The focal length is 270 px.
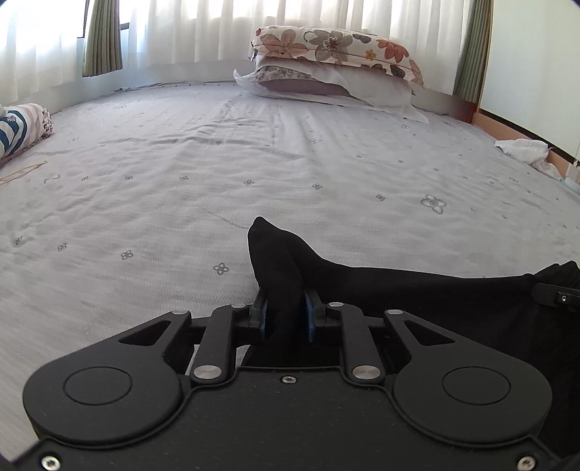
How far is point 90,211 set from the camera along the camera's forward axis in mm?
249

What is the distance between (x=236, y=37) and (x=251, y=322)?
152.7 cm

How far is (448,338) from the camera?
0.236 feet

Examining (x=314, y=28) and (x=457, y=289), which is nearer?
(x=457, y=289)

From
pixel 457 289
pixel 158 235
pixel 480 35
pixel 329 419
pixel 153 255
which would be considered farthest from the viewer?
pixel 480 35

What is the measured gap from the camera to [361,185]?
1.184ft

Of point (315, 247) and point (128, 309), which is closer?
point (128, 309)

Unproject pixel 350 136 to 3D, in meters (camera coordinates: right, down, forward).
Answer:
(0.140, -0.208, 0.584)

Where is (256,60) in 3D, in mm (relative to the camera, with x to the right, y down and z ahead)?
(-129, -645, 897)

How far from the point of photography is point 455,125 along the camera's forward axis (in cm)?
109.3

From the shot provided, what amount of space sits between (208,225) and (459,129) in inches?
47.98

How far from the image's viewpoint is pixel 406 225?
290mm

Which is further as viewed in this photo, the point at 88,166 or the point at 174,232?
the point at 88,166

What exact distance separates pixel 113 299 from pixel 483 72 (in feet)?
6.297

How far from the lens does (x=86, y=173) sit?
32.9cm

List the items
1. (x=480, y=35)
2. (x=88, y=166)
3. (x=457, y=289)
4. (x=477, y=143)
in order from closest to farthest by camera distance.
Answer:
(x=457, y=289)
(x=88, y=166)
(x=477, y=143)
(x=480, y=35)

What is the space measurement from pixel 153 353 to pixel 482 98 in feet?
6.065

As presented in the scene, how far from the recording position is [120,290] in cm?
17.2

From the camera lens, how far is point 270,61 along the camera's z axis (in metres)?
0.880

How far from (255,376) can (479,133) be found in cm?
143.6

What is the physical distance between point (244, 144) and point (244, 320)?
402 mm

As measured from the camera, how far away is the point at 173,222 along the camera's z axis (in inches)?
9.78

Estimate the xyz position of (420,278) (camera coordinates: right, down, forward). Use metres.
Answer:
(0.087, 0.034, 0.164)
